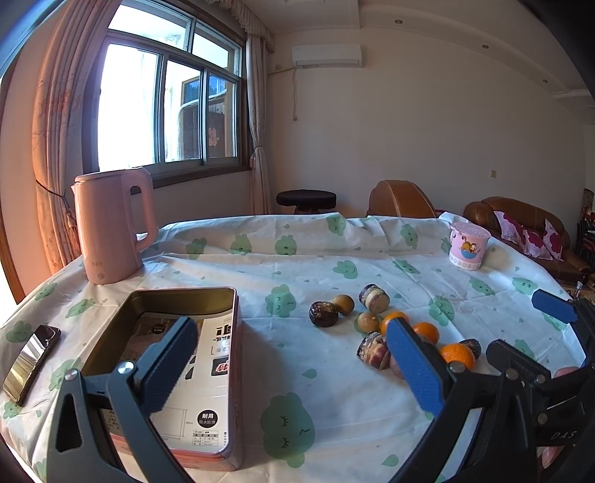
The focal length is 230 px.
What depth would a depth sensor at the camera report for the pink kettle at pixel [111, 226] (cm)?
I'd estimate 32.4 cm.
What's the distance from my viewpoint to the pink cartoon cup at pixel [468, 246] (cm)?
Somewhere near 36.8 cm.
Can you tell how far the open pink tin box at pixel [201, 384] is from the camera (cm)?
Its depth is about 17.9 cm.
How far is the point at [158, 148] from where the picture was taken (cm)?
Around 119.0 cm.
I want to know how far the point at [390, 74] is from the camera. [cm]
I'd estimate 174.5 cm.
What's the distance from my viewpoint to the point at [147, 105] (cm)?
It's about 102.1 cm away.
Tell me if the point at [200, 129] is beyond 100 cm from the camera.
yes
